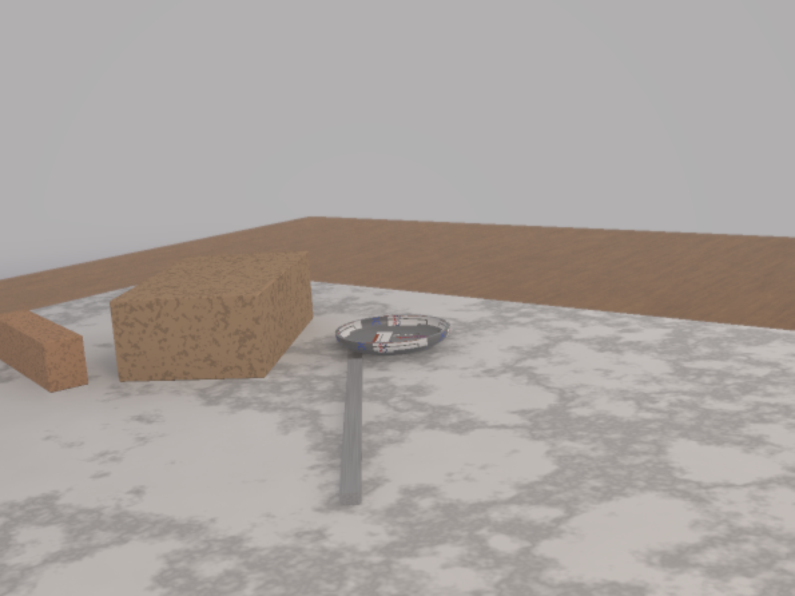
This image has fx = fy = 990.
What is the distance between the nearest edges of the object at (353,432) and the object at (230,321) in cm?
6
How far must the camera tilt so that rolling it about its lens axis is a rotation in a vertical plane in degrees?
12
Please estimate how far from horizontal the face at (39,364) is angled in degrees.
89
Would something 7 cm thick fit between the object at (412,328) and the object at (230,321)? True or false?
false
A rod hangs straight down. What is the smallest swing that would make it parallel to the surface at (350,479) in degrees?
90
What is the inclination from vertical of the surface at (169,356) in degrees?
0
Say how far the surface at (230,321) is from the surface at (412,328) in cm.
17
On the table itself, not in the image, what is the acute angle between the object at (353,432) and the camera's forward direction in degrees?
1
